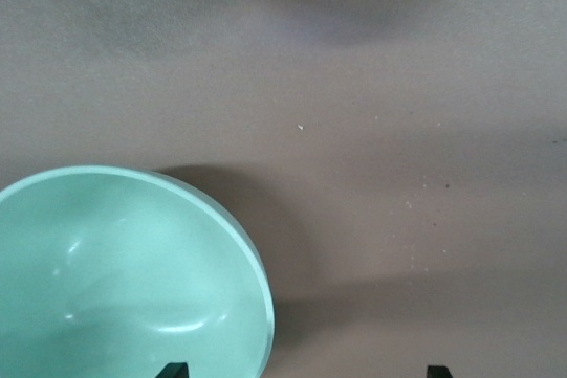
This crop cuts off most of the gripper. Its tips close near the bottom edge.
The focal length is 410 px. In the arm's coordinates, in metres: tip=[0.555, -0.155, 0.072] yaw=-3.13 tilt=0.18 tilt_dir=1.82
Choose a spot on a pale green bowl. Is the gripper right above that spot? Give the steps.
Pale green bowl: at (115, 298)
Spot straight below the gripper: (312, 289)
Offset right in the image ≈ -0.111 m
Offset up in the image ≈ 0.001 m
Image right, in the arm's axes = (cos(yaw), sin(yaw)) = (cos(-3.13), sin(-3.13)) = (-1.000, -0.012)
Image up, in the arm's axes = (-sin(yaw), cos(yaw)) = (0.012, -1.000)
Move = offset right × image right + offset up × image up = -0.111 × (-1.000, -0.012) + 0.001 × (0.012, -1.000) = (0.111, 0.000) m
Target = tip + move = (0.555, -0.155) + (0.111, 0.000) = (0.666, -0.155) m
Length of the move = √(0.111² + 0.000²) = 0.111 m
Lined up (within 0.02 m)? 0.111 ≥ 0.02, so no
